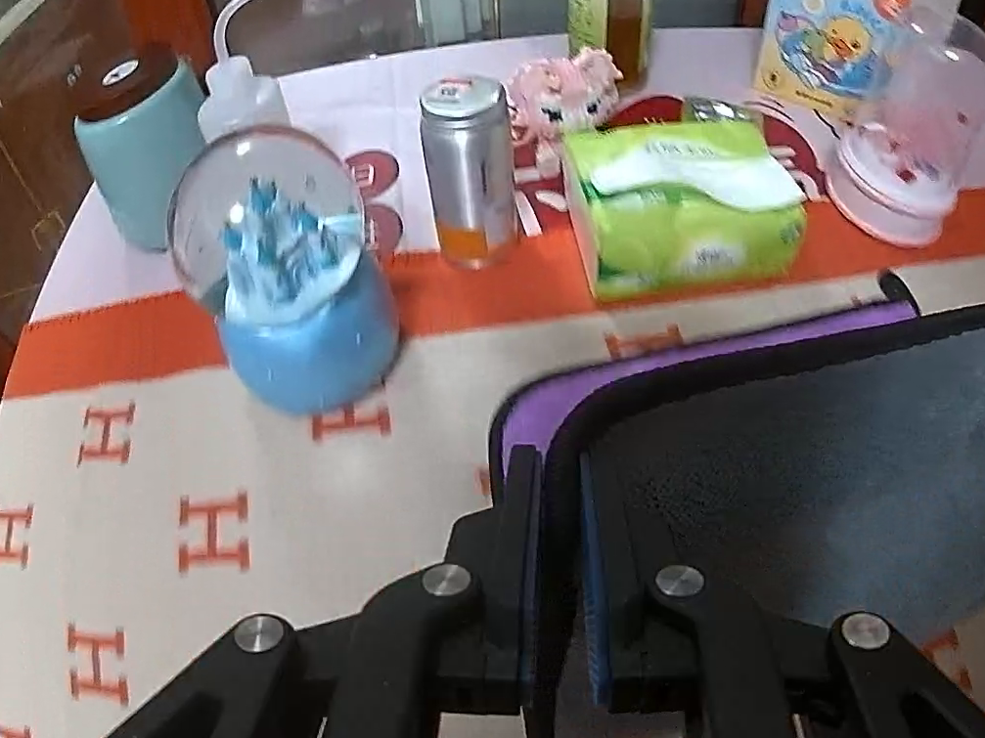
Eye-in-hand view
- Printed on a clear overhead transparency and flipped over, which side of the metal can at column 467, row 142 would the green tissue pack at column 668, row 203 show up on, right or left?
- Left.
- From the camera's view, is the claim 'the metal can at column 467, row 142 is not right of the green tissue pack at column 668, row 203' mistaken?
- No.
